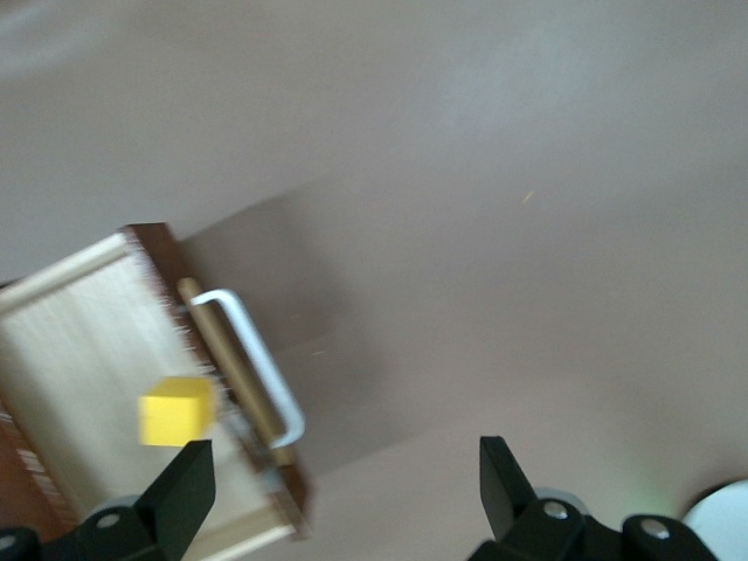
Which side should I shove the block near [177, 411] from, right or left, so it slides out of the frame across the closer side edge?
right
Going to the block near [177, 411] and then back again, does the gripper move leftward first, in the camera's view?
yes
